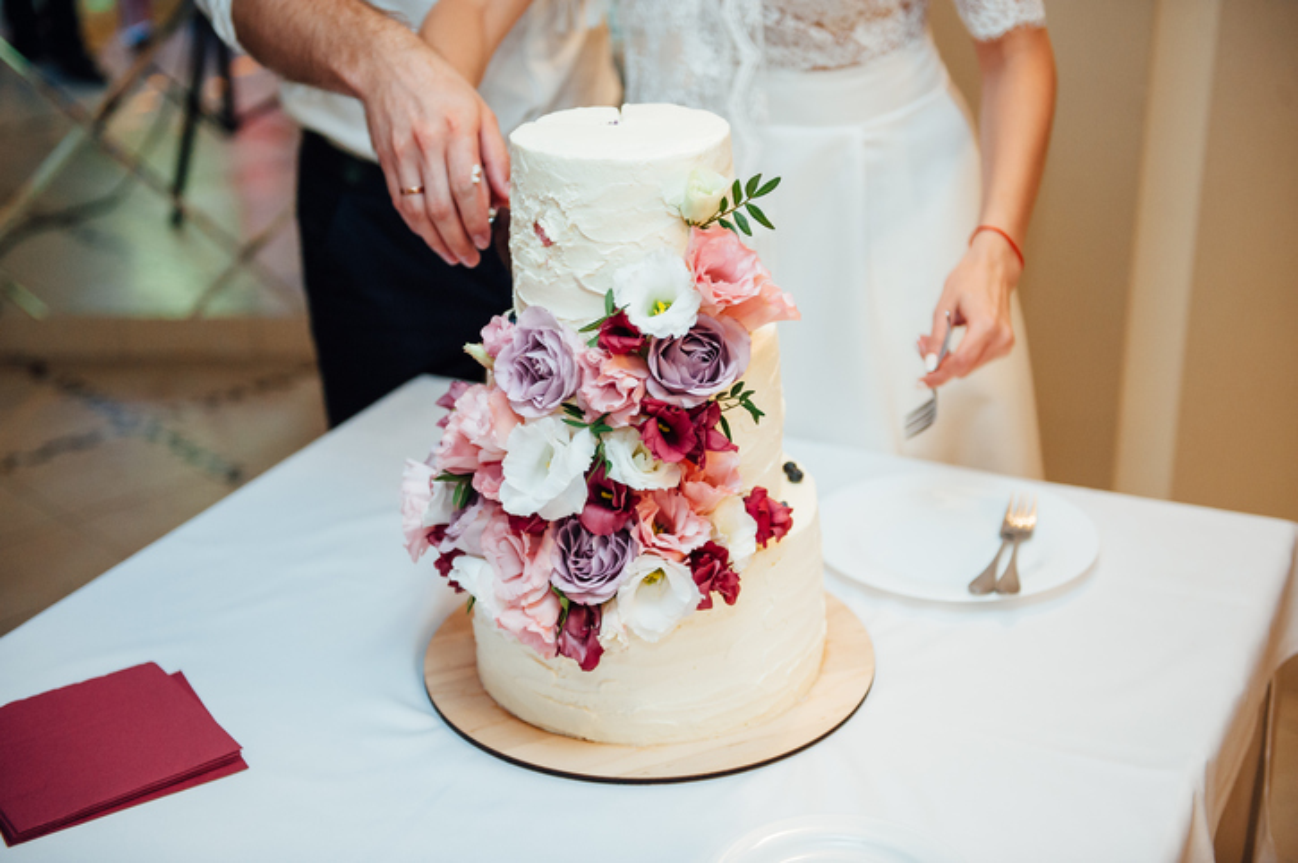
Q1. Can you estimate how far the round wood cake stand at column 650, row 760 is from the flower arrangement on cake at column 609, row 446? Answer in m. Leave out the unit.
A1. 0.25

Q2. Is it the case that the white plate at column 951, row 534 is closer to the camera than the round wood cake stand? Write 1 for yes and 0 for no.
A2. 0

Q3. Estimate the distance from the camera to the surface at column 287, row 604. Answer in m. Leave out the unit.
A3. 1.46

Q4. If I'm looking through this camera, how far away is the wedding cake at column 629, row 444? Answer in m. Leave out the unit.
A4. 1.18

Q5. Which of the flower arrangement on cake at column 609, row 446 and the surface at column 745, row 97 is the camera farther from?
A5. surface at column 745, row 97

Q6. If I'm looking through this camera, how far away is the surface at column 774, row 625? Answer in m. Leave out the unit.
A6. 1.30

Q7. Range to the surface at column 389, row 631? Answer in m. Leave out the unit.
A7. 1.43

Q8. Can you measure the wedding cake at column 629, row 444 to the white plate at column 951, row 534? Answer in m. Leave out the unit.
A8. 0.45

